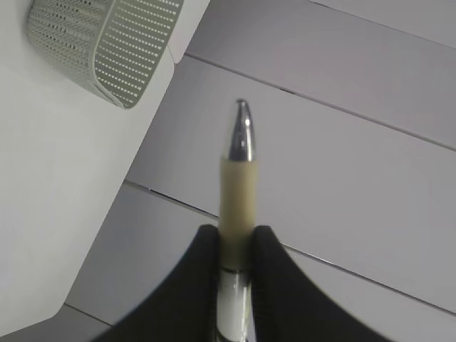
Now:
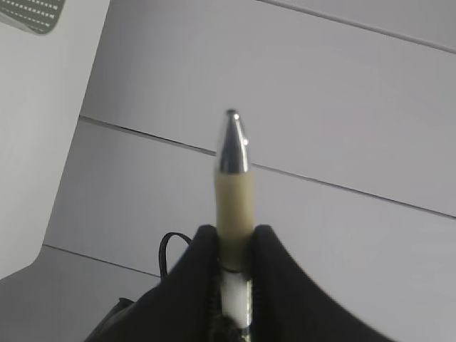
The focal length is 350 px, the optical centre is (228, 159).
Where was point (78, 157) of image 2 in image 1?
[114, 217]
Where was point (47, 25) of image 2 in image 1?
[131, 101]
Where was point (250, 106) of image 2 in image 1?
[282, 184]
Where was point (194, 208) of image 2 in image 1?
hidden
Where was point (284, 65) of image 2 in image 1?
[317, 150]
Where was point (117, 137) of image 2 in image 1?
[154, 201]
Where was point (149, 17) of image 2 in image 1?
[199, 98]
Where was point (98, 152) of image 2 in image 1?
[134, 214]
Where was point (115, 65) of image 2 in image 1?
[163, 136]
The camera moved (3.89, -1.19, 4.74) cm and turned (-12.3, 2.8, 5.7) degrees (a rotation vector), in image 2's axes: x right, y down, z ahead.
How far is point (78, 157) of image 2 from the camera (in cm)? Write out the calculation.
In image 1: (114, 217)
Lens distortion: small
With the camera's turn undone = (114, 217) rotated by (12.3, -2.8, -5.7) degrees = (99, 154)
Parallax in x = 99 - 78 = 21 px
Pixels from centre = 99 - 228 = -129 px
Depth = (focal length · move right - pixels from centre · move ahead) / parallax = (350 · 3.89 - (-129) · 4.74) / 21 = (1361.5 - (-611.46)) / 21 = 1972.96 / 21 = 94.0 cm
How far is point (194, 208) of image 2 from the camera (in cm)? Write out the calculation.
In image 1: hidden, so can't triangulate
Depth by eye ≈ 92.5 cm
